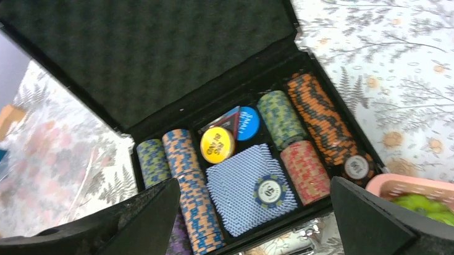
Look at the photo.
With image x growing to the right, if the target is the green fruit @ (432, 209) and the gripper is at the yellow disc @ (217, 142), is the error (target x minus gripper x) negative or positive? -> positive
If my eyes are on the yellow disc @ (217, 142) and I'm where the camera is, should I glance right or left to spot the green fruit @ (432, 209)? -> right
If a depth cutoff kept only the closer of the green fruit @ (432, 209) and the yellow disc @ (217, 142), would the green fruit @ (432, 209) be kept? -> yes
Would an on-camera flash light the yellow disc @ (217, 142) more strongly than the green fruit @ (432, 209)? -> no
